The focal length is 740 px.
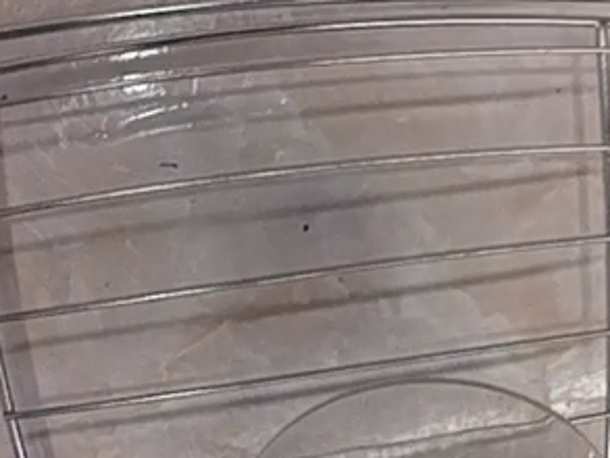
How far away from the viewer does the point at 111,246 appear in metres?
0.230

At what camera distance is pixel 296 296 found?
23.9cm

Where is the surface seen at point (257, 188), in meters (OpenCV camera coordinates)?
(-0.015, -0.013, 0.234)

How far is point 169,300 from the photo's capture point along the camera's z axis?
23.4 centimetres

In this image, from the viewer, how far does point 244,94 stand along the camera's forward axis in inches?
9.05

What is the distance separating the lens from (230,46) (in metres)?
0.227

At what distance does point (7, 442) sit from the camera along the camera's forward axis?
0.763 ft

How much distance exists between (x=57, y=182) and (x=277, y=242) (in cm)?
7.4

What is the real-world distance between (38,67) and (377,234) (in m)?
0.123

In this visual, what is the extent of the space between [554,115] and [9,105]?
18.0cm

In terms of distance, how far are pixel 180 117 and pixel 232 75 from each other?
21mm

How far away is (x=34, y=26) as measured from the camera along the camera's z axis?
0.721ft

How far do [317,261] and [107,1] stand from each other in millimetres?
108

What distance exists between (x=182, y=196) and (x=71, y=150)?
0.126 feet

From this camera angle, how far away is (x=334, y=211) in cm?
23.7

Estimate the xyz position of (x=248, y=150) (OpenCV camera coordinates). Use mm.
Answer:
(-18, -25, 232)

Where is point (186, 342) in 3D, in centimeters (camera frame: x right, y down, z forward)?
(-3.9, 3.6, 23.6)

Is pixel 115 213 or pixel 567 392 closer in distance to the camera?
pixel 115 213

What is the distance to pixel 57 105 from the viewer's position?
0.224 meters
